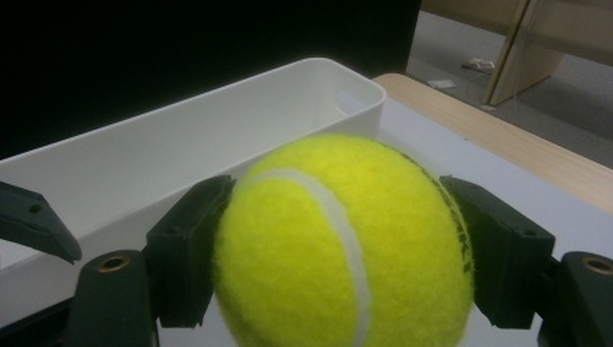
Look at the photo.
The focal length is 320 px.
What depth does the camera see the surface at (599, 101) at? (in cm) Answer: The depth is 160.3 centimetres.
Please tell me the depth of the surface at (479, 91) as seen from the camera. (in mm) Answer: 1717 millimetres from the camera.
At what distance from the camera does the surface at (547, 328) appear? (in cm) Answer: Around 6.5 centimetres.
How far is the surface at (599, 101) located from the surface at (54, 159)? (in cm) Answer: 220.7 centimetres or so.
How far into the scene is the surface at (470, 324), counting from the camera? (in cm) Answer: Somewhere near 20.4 centimetres.
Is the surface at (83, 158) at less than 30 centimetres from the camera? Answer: Yes.
